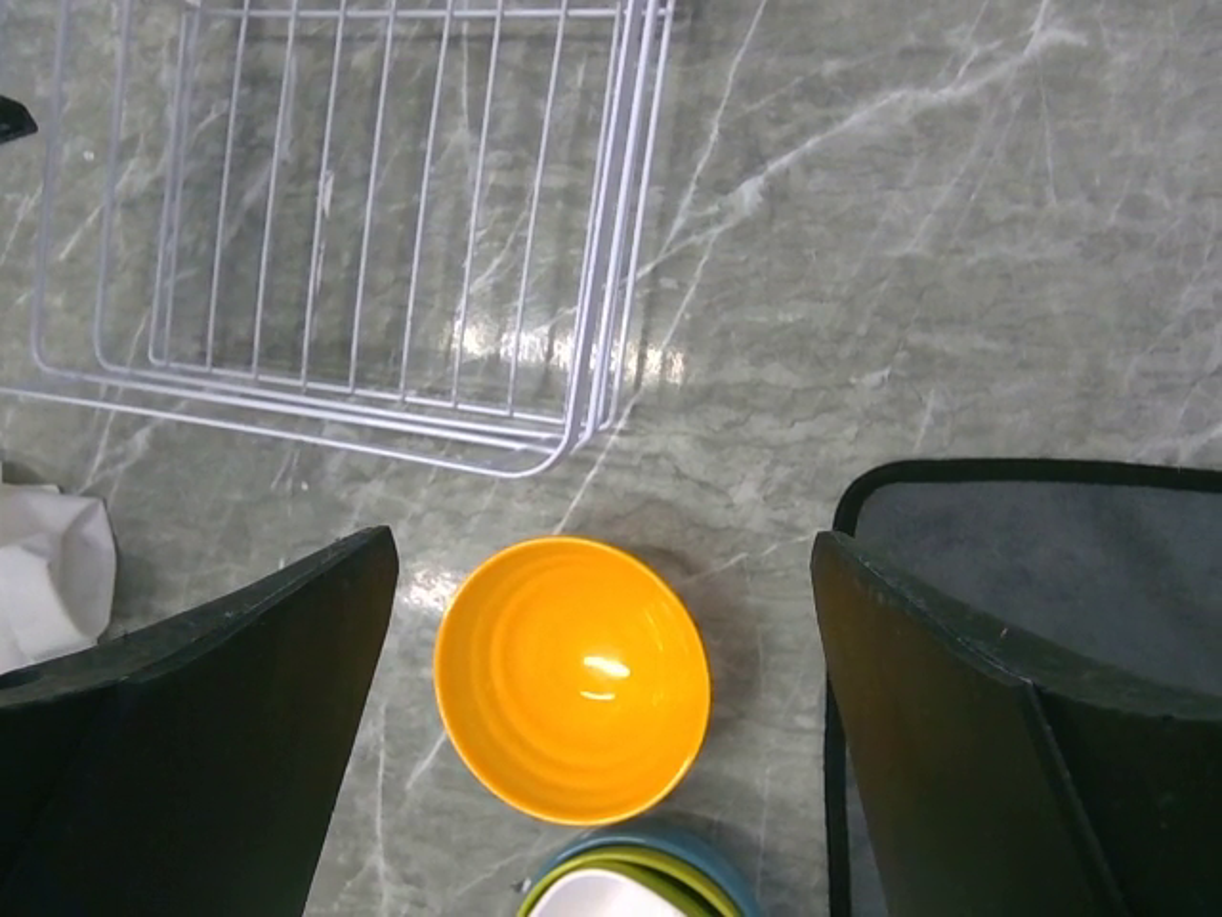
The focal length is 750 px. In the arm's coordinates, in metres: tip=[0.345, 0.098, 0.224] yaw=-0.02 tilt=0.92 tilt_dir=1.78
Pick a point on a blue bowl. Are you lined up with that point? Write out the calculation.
Blue bowl: at (655, 835)
Going straight down, the gripper lands at: (749, 499)
Offset right in the image ~ -0.037 m
Offset up in the image ~ -0.148 m
Image right, in the arm's axes = (cos(yaw), sin(yaw)) = (cos(-0.02), sin(-0.02)) = (1.000, -0.020)
Image up, in the arm's axes = (-sin(yaw), cos(yaw)) = (0.020, 1.000)
Move = offset right * image right + offset up * image up = -0.037 * (1.000, -0.020) + (-0.148) * (0.020, 1.000) = (-0.040, -0.147) m
Goal = tip + move = (0.345, 0.098) + (-0.040, -0.147) = (0.305, -0.049) m
Length of the move = sqrt((-0.040)**2 + (-0.147)**2) = 0.152 m
Lined up (within 0.02 m)? 0.152 >= 0.02, so no
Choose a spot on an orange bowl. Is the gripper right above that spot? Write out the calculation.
Orange bowl: at (569, 667)
Going straight down, the gripper lands at: (749, 499)
Offset right in the image ~ -0.085 m
Offset up in the image ~ -0.082 m
Image right, in the arm's axes = (cos(yaw), sin(yaw)) = (cos(-0.02), sin(-0.02)) = (1.000, -0.020)
Image up, in the arm's axes = (-sin(yaw), cos(yaw)) = (0.020, 1.000)
Move = offset right * image right + offset up * image up = -0.085 * (1.000, -0.020) + (-0.082) * (0.020, 1.000) = (-0.087, -0.080) m
Goal = tip + move = (0.345, 0.098) + (-0.087, -0.080) = (0.258, 0.018) m
Length of the move = sqrt((-0.087)**2 + (-0.080)**2) = 0.118 m
Lined up (within 0.02 m)? 0.118 >= 0.02, so no
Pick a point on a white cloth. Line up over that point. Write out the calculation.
White cloth: at (58, 543)
Going straight down, the gripper lands at: (749, 499)
Offset right in the image ~ -0.402 m
Offset up in the image ~ -0.029 m
Image right, in the arm's axes = (cos(yaw), sin(yaw)) = (cos(-0.02), sin(-0.02)) = (1.000, -0.020)
Image up, in the arm's axes = (-sin(yaw), cos(yaw)) = (0.020, 1.000)
Move = offset right * image right + offset up * image up = -0.402 * (1.000, -0.020) + (-0.029) * (0.020, 1.000) = (-0.403, -0.021) m
Goal = tip + move = (0.345, 0.098) + (-0.403, -0.021) = (-0.058, 0.077) m
Length of the move = sqrt((-0.403)**2 + (-0.021)**2) = 0.404 m
Lined up before the move (within 0.02 m)? 0.404 >= 0.02, so no
